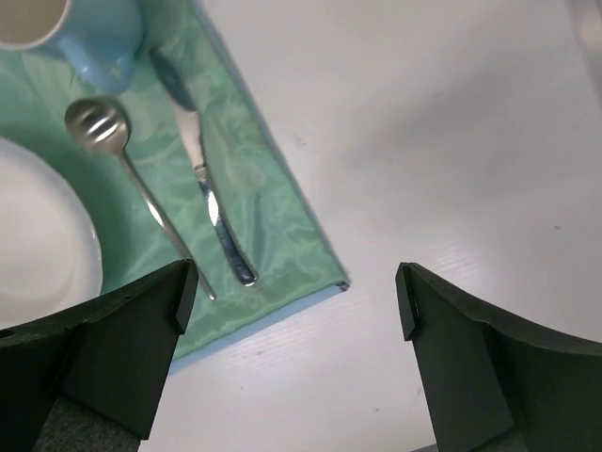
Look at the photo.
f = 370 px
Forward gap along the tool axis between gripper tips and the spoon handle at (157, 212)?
5.7 in

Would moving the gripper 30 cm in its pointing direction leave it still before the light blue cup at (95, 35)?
no

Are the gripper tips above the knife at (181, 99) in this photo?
no

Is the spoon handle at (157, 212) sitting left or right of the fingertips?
left

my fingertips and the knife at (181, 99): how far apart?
9.3 in

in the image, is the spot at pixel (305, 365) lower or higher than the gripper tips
lower

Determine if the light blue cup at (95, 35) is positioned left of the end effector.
yes

